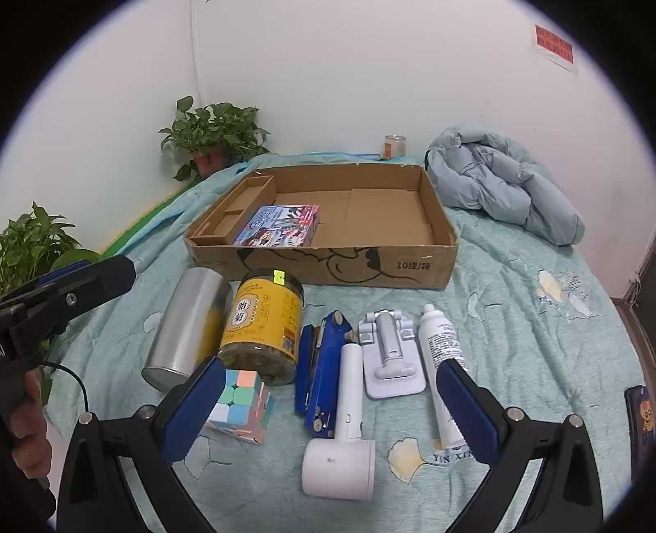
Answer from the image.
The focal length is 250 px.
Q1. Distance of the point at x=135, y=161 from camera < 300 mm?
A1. No.

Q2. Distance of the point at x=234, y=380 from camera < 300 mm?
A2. Yes.

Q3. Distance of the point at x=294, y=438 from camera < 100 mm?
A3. No.

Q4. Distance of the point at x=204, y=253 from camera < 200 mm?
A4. No.

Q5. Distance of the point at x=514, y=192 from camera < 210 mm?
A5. No.

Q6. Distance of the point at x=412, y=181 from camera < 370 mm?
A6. No.

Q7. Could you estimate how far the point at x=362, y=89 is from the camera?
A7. ~784 mm.

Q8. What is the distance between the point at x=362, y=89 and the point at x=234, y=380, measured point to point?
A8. ~1058 mm.

